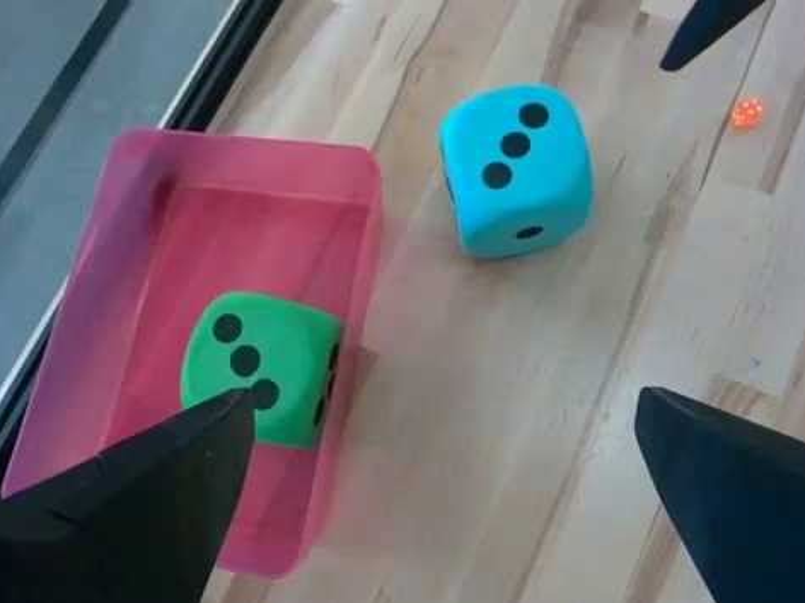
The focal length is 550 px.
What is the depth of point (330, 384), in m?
0.315
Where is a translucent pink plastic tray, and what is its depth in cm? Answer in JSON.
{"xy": [229, 213], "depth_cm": 41.7}
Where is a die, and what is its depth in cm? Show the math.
Position in the image: (514, 143)
Edge pixels: (501, 88), (535, 250)
Span in pixels = sqrt((535 - 501)^2 + (250 - 88)^2) = 166 px
Actual span: about 9.9 cm
Depth = focal length * actual span / span in pixels = 550 * 9.9 / 166 = 32.8 cm
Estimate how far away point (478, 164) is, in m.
0.315
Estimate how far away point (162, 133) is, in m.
0.367
